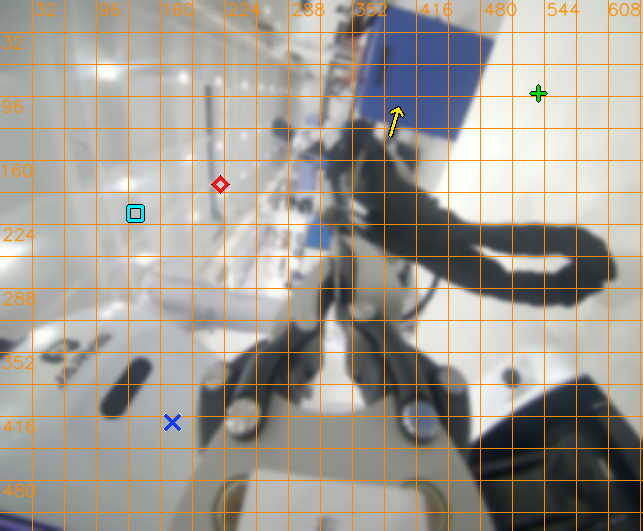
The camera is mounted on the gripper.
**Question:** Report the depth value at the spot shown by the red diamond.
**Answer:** Roughly 5.167m.

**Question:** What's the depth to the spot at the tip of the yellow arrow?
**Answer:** Roughly 1.017m.

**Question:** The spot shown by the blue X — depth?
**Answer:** Roughly 0.255m.

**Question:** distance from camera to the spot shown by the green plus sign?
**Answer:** Roughly 0.374m.

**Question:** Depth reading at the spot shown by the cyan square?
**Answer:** Roughly 3.499m.

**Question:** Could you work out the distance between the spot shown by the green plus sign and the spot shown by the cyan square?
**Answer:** Roughly 4.522m.

